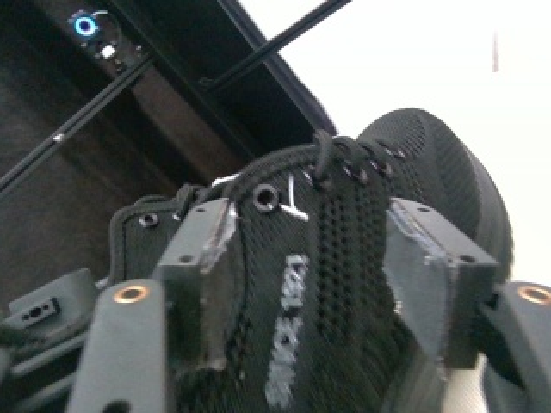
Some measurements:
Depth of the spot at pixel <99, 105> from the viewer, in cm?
122.3 cm
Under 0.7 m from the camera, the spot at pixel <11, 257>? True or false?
false
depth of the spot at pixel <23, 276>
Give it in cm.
108.9 cm
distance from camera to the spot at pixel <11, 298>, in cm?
107.0 cm
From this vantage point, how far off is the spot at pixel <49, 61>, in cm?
119.6 cm
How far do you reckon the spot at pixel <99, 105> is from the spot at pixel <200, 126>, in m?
0.424 m
